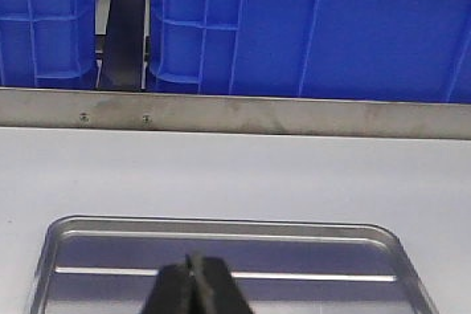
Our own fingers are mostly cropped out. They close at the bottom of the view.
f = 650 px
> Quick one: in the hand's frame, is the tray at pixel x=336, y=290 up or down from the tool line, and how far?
You'd move 162 mm down.
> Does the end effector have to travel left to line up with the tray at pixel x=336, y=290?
no
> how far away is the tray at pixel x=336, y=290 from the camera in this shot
Looks like 404 mm.
